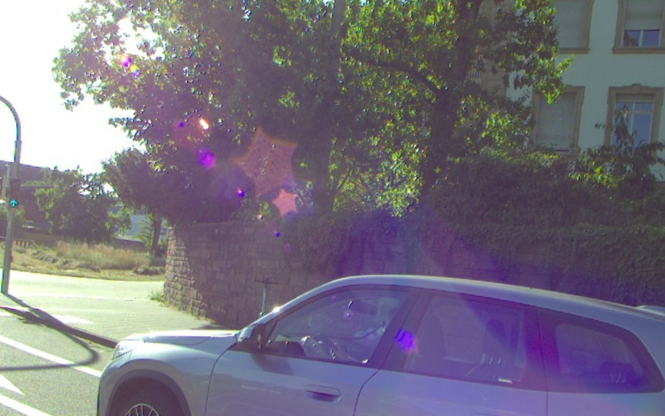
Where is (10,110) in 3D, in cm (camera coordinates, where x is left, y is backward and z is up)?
(896, -1996, 259)

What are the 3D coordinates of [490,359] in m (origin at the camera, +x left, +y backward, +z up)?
(-1.07, -4.79, -0.98)

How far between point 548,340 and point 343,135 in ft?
42.1

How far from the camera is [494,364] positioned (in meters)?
4.76

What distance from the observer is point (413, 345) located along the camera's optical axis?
12.0 feet

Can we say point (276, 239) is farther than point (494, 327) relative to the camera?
Yes

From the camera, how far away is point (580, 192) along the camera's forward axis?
445 inches

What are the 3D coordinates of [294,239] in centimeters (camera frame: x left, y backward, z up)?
(78, -1440, -63)

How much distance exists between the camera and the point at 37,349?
1079 cm

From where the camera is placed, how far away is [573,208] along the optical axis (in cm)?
1114

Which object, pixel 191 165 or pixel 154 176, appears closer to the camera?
pixel 191 165

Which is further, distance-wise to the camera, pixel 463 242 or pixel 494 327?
pixel 463 242

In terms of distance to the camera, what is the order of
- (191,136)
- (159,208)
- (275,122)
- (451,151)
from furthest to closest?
(159,208), (191,136), (451,151), (275,122)

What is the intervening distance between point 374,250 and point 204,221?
8952mm

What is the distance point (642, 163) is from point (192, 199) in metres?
11.9

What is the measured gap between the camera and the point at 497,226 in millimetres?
11157

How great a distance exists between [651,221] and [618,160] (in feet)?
4.70

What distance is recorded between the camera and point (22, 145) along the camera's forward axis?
66.6ft

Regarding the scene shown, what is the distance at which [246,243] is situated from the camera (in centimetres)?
1619

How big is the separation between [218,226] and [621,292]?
10445 mm

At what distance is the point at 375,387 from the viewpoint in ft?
11.8

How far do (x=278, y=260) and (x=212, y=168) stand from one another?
13.8ft

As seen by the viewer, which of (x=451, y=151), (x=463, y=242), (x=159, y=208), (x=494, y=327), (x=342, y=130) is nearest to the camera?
(x=494, y=327)
